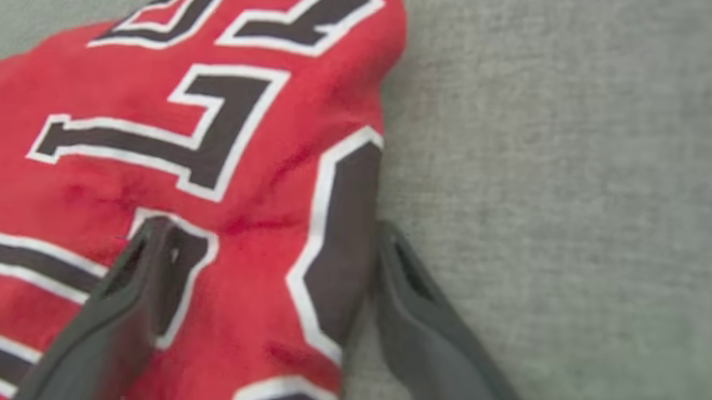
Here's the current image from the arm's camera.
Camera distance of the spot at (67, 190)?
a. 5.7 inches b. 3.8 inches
b
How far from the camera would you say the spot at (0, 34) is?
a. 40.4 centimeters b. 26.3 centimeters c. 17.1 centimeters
b
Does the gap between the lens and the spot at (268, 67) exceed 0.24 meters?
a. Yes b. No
b
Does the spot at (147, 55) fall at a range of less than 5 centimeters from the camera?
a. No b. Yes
a
